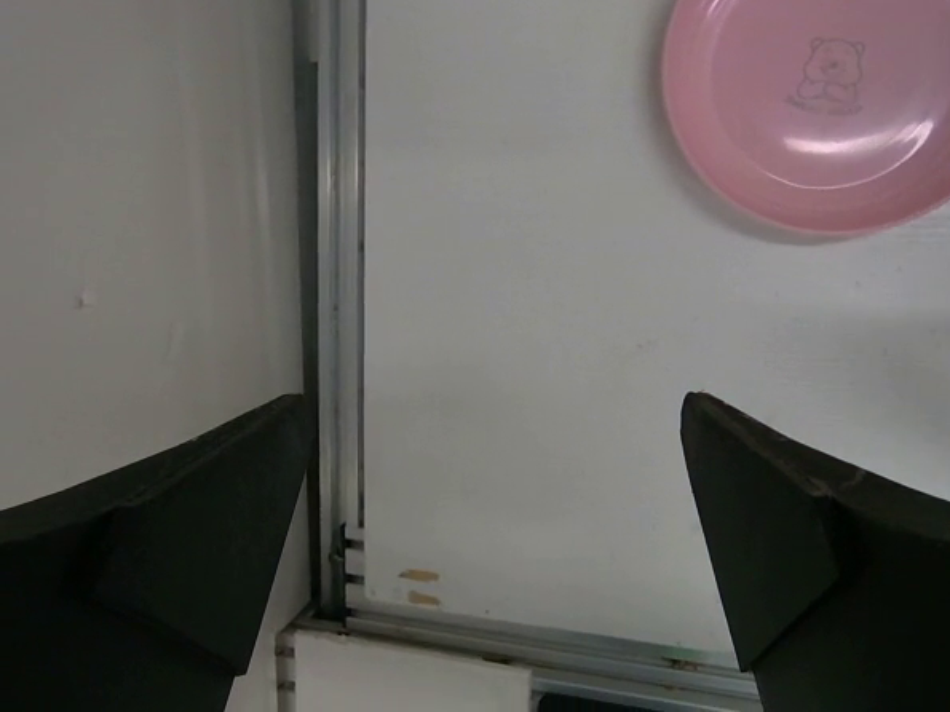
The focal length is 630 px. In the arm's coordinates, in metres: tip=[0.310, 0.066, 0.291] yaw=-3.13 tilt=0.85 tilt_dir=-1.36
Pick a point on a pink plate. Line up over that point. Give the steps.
Pink plate: at (842, 80)
Where the gripper would land: (600, 337)
Gap right in the picture ≈ 0.145 m
Gap up in the picture ≈ 0.154 m
Picture right, in the arm's axes = (cos(yaw), sin(yaw)) = (cos(-3.13), sin(-3.13)) = (-1.000, -0.012)
Picture up, in the arm's axes = (-sin(yaw), cos(yaw)) = (0.012, -1.000)
Move = gap right · picture right + gap up · picture up = 0.145 · (-1.000, -0.012) + 0.154 · (0.012, -1.000) = (-0.143, -0.156) m
Goal = tip + move = (0.310, 0.066) + (-0.143, -0.156) = (0.167, -0.090) m
Distance to move = √((-0.143)² + (-0.156)²) = 0.212 m
Lined up before the move (within 0.02 m)? 0.212 ≥ 0.02, so no
